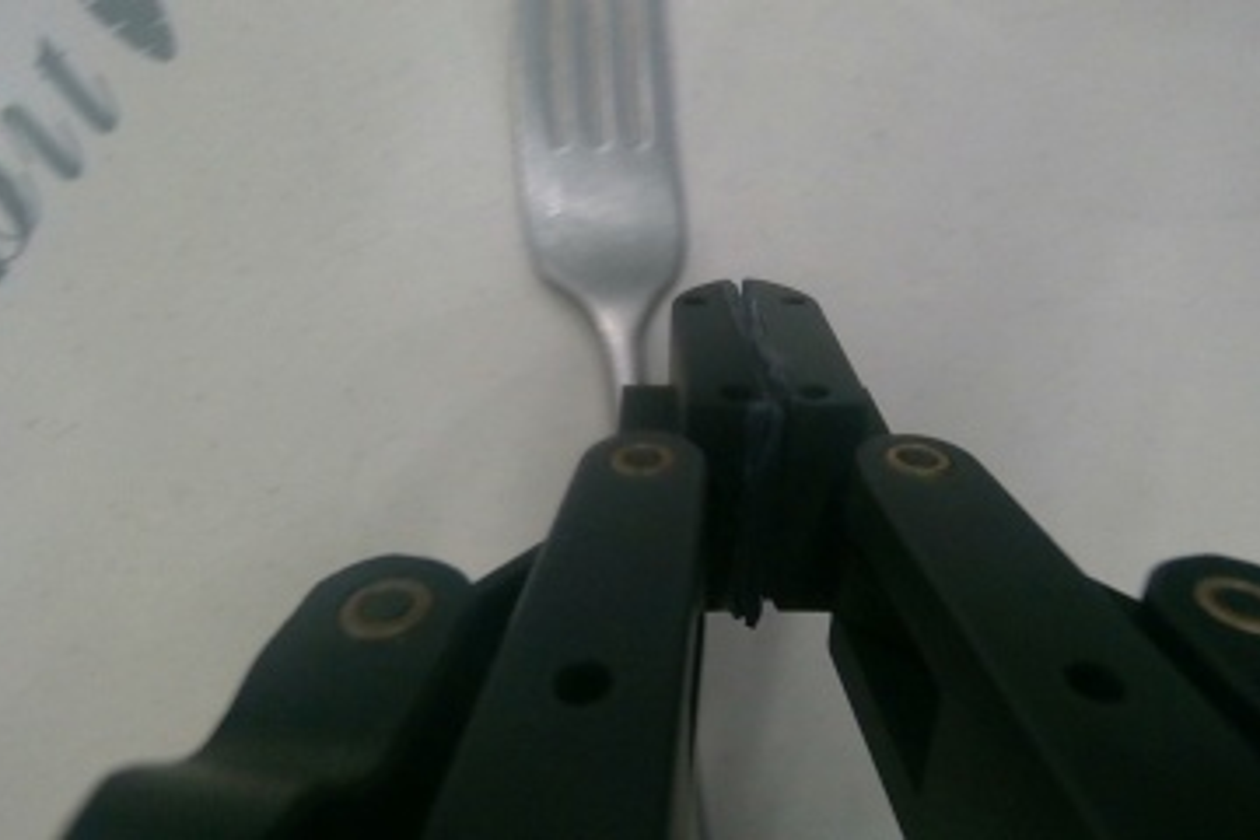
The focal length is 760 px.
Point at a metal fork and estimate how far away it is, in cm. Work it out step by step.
Location: (589, 78)
Endpoints: (521, 202), (678, 186)
Size in the image = √((678 - 521)² + (202 - 186)²) = 158 px
True size ≈ 2.3 cm
Depth = focal length × true size / size in the image = 760 × 2.3 / 158 = 11.1 cm
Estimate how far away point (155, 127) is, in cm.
10.3
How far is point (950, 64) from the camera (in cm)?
12.4
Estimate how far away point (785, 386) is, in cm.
8.4
